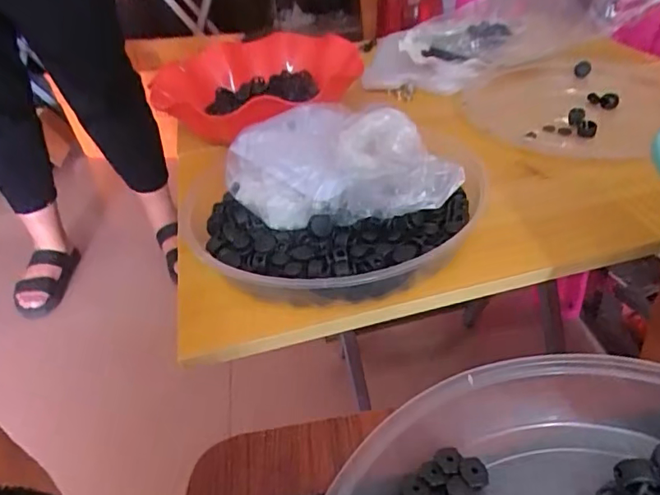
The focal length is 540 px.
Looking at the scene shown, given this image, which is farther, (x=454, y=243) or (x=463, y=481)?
(x=454, y=243)

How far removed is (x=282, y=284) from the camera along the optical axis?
13.55 inches

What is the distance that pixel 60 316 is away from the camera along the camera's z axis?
178.8 cm

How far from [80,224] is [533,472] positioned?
180.5cm

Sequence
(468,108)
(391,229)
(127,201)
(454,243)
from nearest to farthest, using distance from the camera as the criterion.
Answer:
1. (454,243)
2. (391,229)
3. (468,108)
4. (127,201)

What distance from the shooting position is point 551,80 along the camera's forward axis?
24.84 inches

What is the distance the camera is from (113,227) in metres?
1.757

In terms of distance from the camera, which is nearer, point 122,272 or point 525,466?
point 525,466

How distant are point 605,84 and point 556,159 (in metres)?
0.181

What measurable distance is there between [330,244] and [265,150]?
9.9 cm

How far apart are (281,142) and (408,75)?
31.7 centimetres

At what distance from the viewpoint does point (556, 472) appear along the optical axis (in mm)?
251

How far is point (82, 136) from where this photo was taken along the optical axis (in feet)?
5.972

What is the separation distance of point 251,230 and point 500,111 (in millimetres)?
338

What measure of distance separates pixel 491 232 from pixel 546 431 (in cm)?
17.9

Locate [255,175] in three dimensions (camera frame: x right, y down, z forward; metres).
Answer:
(-0.061, -0.058, 0.439)

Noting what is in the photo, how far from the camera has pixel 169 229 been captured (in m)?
1.363

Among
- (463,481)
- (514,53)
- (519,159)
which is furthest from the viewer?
(514,53)

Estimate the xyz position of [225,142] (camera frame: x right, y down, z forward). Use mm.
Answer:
(-103, -103, 533)

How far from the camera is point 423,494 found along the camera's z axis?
0.771 ft

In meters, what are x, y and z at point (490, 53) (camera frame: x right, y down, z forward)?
(0.218, -0.263, 0.726)

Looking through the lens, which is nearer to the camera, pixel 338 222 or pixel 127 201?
pixel 338 222

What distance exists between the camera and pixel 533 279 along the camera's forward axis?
38.5cm
